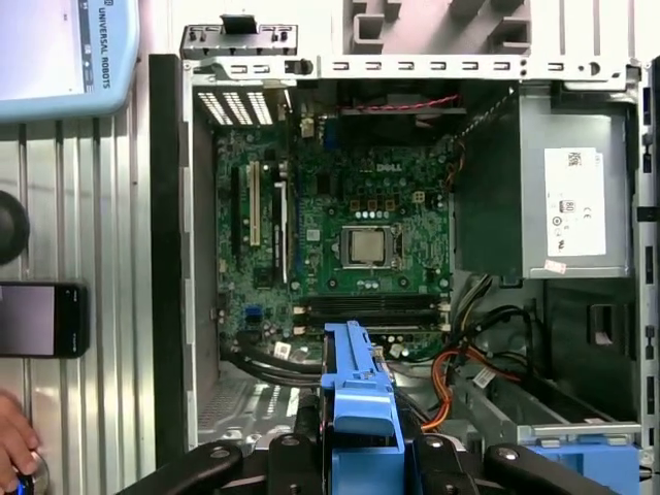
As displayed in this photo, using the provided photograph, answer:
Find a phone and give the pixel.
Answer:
[41,321]

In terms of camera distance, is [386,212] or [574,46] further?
[574,46]

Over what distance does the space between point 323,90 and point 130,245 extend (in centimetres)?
28.1

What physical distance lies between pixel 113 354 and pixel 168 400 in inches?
8.40

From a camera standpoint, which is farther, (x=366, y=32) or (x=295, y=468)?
(x=366, y=32)

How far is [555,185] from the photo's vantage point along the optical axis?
0.961 feet

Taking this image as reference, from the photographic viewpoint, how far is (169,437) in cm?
27.0

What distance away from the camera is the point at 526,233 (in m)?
0.292

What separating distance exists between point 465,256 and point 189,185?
27.5cm

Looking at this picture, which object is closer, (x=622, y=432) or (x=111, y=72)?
(x=622, y=432)

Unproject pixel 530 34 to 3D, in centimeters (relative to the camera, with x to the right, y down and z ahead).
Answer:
(20.3, -22.2, 41.0)

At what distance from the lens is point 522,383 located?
0.400 meters

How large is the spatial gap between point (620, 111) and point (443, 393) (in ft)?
0.893

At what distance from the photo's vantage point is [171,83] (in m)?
0.272

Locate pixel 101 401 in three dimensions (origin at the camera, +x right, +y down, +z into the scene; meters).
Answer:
(-0.250, 0.163, 0.440)

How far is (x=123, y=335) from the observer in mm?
441

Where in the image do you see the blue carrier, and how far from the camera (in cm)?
(358, 396), 12.4 cm

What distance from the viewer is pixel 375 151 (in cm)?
43.1

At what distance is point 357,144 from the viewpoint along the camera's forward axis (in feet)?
1.236
